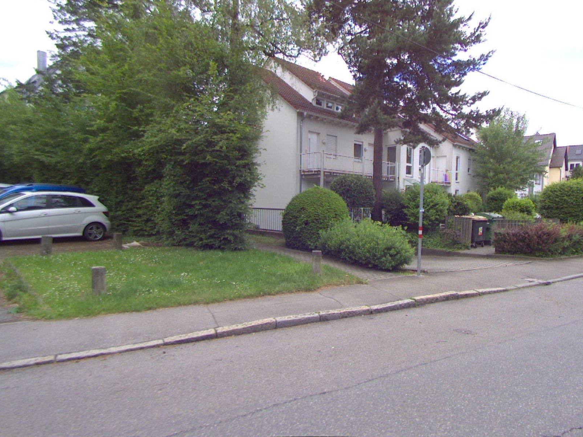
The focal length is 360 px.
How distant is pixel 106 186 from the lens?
48.0ft

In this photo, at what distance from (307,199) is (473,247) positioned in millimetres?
7994

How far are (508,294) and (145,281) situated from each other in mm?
7172

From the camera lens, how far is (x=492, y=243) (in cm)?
1328

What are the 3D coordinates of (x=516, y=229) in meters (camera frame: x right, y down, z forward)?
(8.20, 0.40, 12.55)

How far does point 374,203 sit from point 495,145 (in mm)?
17491

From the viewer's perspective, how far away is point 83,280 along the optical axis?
6719mm

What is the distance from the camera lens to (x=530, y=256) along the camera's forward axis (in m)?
12.2

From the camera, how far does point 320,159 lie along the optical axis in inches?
759

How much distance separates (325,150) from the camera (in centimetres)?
2204

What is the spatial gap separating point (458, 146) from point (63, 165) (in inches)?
1122

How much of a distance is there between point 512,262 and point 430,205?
16.7 feet

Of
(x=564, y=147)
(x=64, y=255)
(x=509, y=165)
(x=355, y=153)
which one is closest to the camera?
(x=64, y=255)

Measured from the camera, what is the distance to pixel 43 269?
731 cm

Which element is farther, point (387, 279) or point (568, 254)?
point (568, 254)

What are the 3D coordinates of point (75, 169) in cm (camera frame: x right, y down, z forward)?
(-956, -207, 1666)

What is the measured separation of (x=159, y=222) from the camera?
37.3 feet

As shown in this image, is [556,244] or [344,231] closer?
[344,231]

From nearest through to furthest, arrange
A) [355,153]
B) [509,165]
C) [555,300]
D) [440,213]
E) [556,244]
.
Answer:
[555,300] → [556,244] → [440,213] → [355,153] → [509,165]

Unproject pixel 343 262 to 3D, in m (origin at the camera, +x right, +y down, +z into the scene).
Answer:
(1.39, 1.12, 9.43)

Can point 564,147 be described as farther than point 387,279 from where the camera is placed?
Yes

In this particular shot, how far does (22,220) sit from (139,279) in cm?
704

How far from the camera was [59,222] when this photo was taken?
12.0 m
